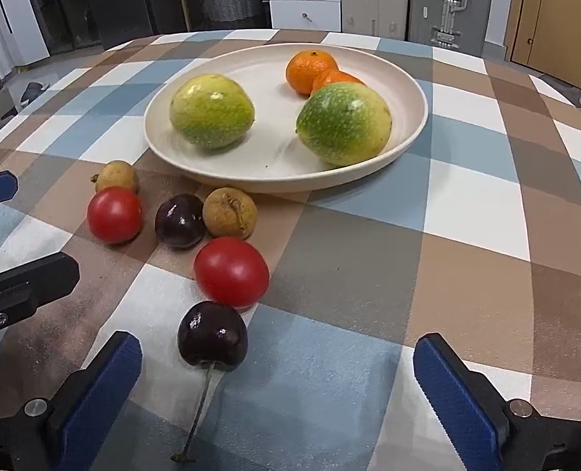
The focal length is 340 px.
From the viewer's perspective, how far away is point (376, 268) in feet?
0.513

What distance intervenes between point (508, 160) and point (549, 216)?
54 millimetres

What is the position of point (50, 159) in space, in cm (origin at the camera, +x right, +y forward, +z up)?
(-21.4, 24.4, 7.0)

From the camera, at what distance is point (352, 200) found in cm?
18.5

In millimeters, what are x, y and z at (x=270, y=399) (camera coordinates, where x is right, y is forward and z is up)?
(-7, 120, -63)

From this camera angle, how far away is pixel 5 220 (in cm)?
19.8

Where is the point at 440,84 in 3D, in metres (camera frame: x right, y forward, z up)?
(0.142, 0.277, 0.143)

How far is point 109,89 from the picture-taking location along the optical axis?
0.324 m

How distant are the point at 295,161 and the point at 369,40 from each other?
0.259 metres

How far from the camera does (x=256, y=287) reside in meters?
0.133

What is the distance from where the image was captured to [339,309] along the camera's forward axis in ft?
0.473

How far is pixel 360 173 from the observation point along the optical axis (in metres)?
0.168

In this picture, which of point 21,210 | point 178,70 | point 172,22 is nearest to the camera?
point 21,210

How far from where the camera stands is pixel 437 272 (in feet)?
0.500

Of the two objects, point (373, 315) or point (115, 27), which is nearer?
point (373, 315)

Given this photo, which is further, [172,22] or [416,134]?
[172,22]

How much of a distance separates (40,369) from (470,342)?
204 mm

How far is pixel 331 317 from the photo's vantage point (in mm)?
142

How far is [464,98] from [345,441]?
287 mm

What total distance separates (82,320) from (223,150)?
0.445 ft

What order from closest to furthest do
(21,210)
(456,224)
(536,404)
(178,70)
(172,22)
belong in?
(536,404) < (456,224) < (21,210) < (178,70) < (172,22)

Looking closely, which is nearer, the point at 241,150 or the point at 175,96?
the point at 175,96

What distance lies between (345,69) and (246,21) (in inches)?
62.12
